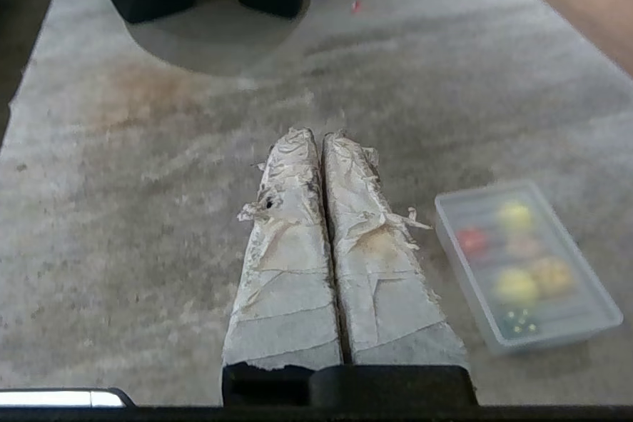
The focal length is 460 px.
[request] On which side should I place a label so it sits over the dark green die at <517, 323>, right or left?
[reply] right
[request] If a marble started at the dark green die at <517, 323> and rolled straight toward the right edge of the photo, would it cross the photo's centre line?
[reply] no
